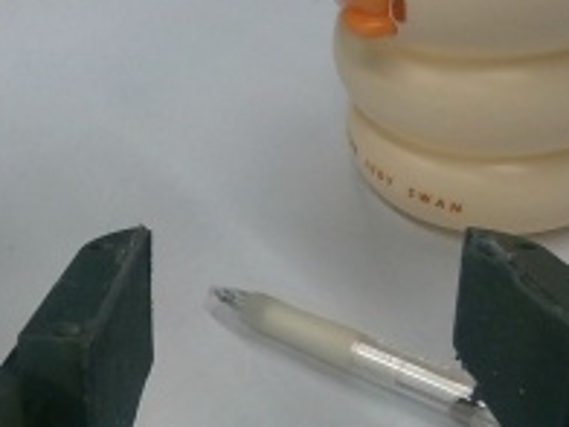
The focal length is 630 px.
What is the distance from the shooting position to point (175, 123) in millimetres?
287

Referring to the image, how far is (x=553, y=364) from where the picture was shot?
79 millimetres

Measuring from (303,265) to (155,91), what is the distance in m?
0.14

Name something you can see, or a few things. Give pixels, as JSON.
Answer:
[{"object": "clear pen", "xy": [352, 355]}]

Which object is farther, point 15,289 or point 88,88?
point 88,88

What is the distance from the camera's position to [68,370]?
0.07 metres

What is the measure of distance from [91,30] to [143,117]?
0.11 m

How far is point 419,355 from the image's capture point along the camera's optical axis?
7.08 inches

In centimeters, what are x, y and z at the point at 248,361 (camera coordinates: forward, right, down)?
(19.0, -1.1, 4.5)

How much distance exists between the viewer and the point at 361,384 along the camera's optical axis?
178 mm

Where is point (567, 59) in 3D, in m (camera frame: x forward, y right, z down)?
(0.155, 0.067, -0.036)

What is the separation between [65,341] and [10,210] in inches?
8.64

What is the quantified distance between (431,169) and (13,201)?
7.15 inches

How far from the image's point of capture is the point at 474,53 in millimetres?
155

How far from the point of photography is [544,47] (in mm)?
151

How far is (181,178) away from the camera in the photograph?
0.26 metres

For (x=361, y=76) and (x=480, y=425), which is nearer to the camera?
(x=480, y=425)
